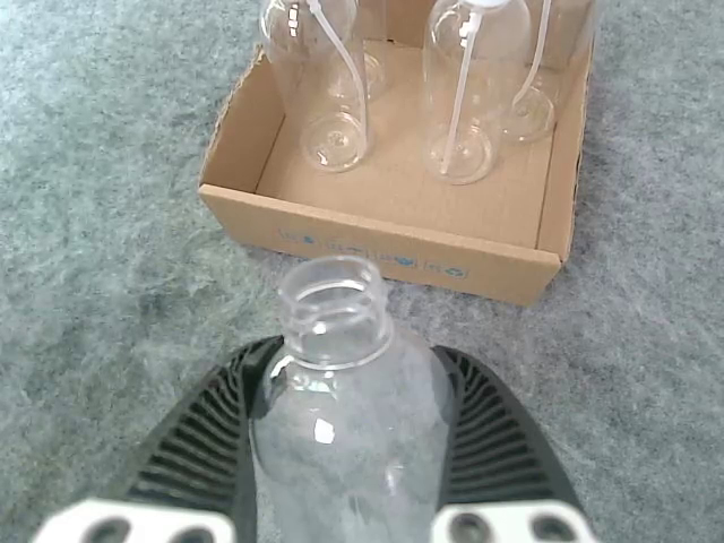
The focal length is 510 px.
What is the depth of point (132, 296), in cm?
26.8
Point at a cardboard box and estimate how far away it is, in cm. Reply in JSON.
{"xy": [396, 204], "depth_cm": 27.8}
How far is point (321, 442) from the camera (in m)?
0.110
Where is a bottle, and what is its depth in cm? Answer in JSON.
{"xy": [353, 402], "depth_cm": 11.2}
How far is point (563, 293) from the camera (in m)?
0.253
